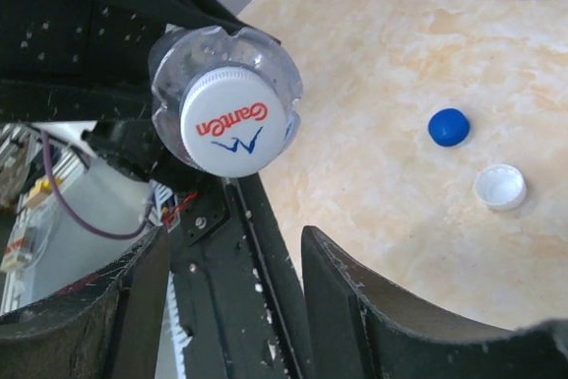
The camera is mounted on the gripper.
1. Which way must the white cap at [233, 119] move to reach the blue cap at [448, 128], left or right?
Right
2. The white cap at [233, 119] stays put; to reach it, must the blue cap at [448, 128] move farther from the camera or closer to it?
Closer
